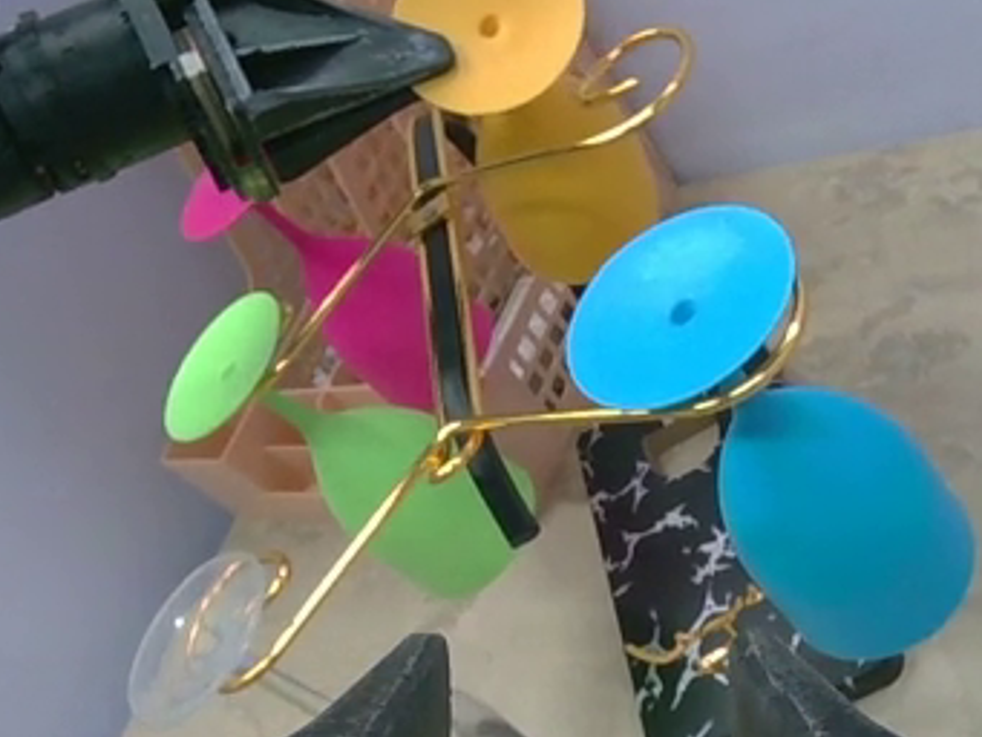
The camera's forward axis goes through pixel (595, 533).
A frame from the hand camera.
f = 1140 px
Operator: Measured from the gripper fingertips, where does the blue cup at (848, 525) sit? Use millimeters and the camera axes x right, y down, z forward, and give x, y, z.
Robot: (87, -19, 234)
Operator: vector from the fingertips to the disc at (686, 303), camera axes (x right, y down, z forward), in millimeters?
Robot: (28, -84, 187)
